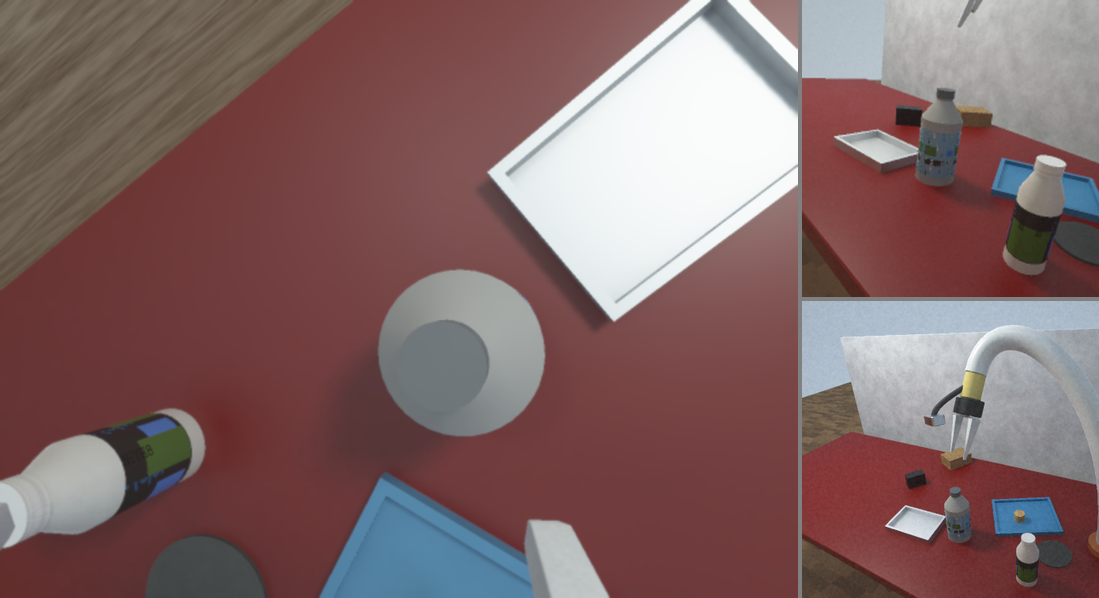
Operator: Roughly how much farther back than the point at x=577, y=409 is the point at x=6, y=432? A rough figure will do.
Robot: 9 cm.
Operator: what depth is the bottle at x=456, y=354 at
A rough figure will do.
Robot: 18 cm.
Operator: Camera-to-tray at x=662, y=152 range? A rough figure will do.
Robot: 31 cm.
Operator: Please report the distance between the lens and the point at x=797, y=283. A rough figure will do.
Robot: 30 cm.
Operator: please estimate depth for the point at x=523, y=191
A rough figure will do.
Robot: 33 cm.
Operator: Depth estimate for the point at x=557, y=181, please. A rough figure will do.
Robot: 33 cm.
